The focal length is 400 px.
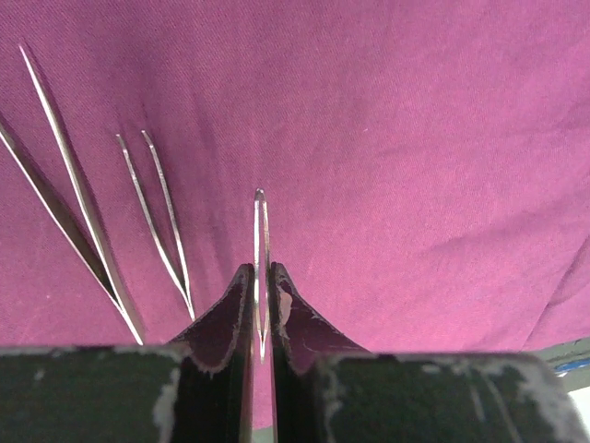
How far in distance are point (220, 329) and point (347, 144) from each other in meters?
0.093

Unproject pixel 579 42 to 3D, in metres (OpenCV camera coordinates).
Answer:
(0.105, -0.066, 0.155)

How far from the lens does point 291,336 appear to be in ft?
0.268

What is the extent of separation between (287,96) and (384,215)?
0.246 ft

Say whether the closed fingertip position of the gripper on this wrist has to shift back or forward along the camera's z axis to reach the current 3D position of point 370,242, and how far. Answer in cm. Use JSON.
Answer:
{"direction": "forward", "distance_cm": 4.1}

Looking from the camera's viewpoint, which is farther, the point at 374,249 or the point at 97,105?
the point at 374,249

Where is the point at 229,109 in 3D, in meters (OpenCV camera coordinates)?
(-0.022, -0.037, 0.132)

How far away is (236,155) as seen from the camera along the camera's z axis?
0.469 ft

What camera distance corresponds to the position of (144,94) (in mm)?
121

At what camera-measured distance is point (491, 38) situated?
143mm

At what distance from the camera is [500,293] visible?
0.819 ft

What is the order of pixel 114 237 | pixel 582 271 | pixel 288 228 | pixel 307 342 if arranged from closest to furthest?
pixel 307 342 → pixel 114 237 → pixel 288 228 → pixel 582 271

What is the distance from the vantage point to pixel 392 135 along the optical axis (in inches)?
6.17

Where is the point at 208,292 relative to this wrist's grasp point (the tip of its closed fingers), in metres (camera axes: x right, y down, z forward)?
(-0.027, 0.013, 0.032)

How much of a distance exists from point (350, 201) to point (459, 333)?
15.1 cm

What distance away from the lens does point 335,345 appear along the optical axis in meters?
0.076

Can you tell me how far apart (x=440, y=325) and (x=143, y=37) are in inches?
8.98

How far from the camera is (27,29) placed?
4.01 inches

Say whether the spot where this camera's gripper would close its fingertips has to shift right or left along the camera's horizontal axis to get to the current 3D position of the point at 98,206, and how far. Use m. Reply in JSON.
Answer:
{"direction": "left", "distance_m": 0.059}

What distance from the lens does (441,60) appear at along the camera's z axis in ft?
0.470

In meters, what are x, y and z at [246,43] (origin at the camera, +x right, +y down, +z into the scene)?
(-0.015, -0.054, 0.121)

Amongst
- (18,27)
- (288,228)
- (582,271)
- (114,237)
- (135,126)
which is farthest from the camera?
(582,271)

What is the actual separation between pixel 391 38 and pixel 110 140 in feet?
0.322

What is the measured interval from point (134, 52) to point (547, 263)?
24.5cm

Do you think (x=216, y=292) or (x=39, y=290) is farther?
(x=216, y=292)

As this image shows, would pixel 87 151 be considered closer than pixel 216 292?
Yes

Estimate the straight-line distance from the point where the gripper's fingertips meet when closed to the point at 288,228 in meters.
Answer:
0.028
